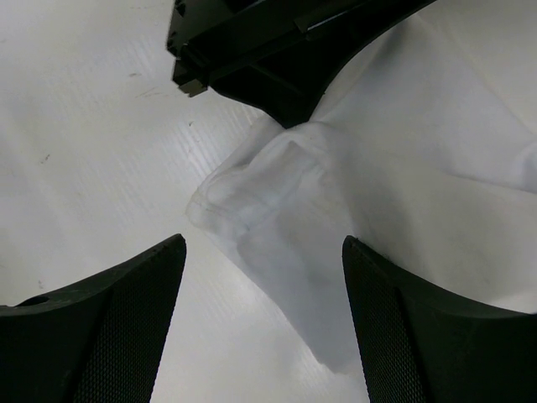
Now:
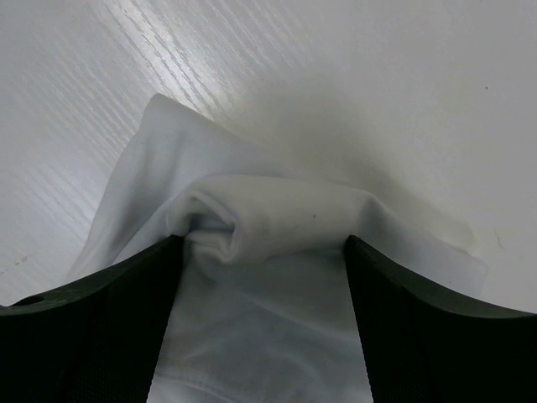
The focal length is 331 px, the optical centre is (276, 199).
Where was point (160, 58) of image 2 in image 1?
out of view
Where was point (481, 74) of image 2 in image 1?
out of view
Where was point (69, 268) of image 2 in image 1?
[218, 101]
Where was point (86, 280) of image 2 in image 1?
on the gripper
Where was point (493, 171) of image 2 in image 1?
out of view
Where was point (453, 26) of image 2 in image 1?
out of view
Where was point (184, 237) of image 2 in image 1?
moved
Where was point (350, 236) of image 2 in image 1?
on the gripper
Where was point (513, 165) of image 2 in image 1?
out of view
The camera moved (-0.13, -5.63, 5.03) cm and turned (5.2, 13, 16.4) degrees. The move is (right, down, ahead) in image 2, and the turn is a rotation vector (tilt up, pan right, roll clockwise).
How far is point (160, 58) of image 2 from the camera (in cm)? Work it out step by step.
Match in image 1: out of view, so can't triangulate
Depth ~ 13.5 cm
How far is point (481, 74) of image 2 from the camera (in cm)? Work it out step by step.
Match in image 1: out of view, so can't triangulate
Depth ~ 14.8 cm
